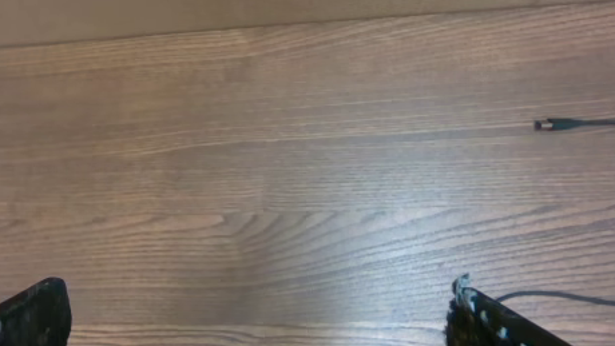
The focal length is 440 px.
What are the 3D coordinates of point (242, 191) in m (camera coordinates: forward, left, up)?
(0.521, 0.079, -0.022)

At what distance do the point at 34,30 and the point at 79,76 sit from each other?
0.090 metres

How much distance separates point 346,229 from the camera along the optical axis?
0.507 m

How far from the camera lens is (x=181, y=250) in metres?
0.504

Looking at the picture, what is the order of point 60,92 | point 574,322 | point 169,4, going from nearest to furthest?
point 574,322 → point 169,4 → point 60,92

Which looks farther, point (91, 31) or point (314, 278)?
point (91, 31)

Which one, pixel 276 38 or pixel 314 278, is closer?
pixel 314 278

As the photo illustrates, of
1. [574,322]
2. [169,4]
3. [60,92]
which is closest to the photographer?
[574,322]

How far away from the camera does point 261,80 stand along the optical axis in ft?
1.833

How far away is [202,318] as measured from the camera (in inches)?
19.07

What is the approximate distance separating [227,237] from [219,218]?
2.4 centimetres

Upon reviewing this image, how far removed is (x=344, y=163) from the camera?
0.527 m

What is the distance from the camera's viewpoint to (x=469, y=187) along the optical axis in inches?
20.32

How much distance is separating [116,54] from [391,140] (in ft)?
1.276

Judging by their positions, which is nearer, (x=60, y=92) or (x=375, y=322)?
(x=375, y=322)

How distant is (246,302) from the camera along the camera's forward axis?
0.488m

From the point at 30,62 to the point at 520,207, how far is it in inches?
26.26

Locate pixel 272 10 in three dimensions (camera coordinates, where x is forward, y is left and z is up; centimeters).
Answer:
(55.0, 4.6, 21.1)

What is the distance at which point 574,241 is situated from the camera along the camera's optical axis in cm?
49.8

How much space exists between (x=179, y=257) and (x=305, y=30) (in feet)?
1.095

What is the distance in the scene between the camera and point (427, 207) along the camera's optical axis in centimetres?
51.1

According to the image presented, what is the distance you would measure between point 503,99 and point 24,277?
0.618 meters

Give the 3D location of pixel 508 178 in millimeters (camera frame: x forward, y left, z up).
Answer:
(518, -227, -5)
